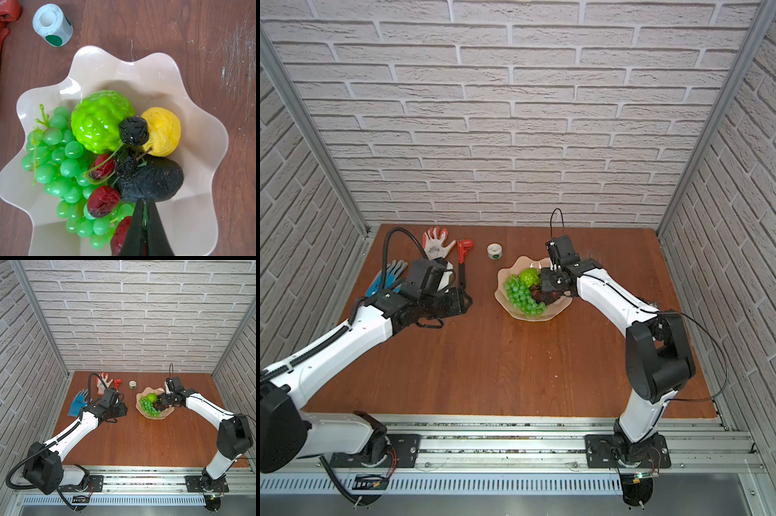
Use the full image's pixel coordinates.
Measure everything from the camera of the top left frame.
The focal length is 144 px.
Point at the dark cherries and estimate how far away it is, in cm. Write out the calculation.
Position in the image: (133, 130)
Endpoints: (131, 116), (136, 145)
Span in pixels = √((136 − 131)² + (145 − 116)²) = 29 px
Physical span ≈ 2.6 cm
Depth = focal length × physical span / span in pixels = 144 × 2.6 / 29 = 12.9 cm
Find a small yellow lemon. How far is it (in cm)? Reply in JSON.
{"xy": [161, 130], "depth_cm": 14.5}
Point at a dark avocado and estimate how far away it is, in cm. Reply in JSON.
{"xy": [152, 179], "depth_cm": 14.9}
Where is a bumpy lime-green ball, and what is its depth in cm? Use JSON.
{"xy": [99, 120], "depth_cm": 14.3}
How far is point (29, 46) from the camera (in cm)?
26.4
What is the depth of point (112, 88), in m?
0.198
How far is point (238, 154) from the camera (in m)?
0.199
